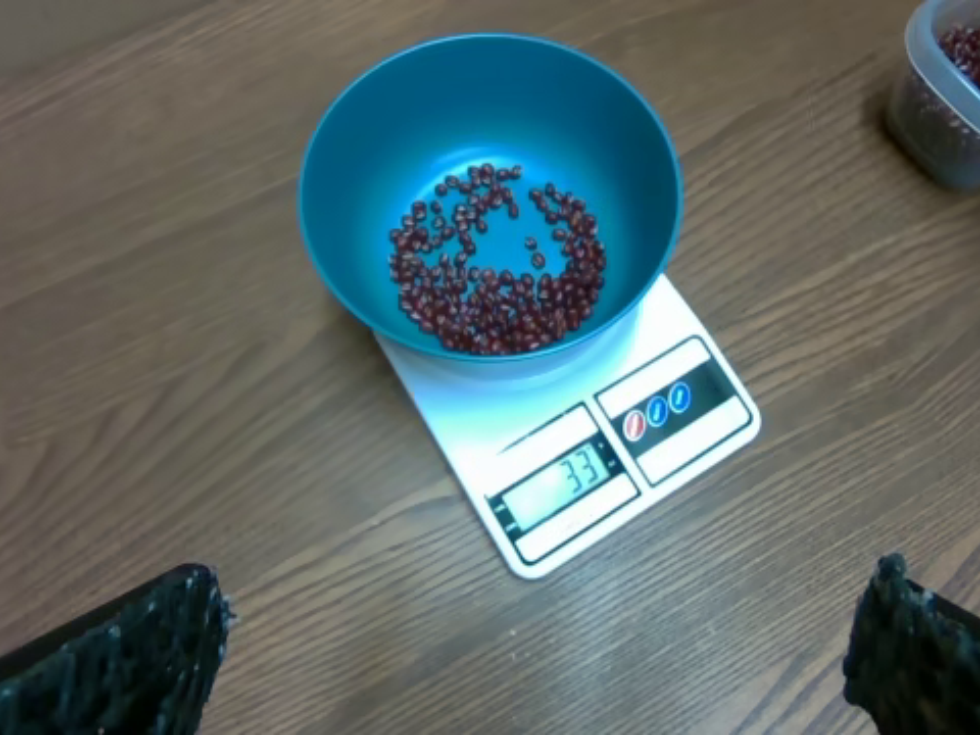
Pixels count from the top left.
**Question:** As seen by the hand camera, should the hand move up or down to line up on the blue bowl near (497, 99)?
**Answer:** Nudge it up.

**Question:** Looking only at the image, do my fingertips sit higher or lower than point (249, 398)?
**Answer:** In the image, the fingertips appear lower than point (249, 398).

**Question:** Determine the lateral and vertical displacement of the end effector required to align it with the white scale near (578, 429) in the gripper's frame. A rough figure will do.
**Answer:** The gripper should go 2 centimetres right and 10 centimetres down.

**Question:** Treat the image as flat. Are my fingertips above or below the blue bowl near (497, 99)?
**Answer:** The fingertips appear below the blue bowl near (497, 99) in the image.

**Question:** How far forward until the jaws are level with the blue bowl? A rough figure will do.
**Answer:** The blue bowl: 30 centimetres.

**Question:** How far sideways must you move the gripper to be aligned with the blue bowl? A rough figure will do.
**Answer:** From here, 3 centimetres left.

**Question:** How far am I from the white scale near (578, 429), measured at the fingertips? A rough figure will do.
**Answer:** About 24 centimetres straight-line.

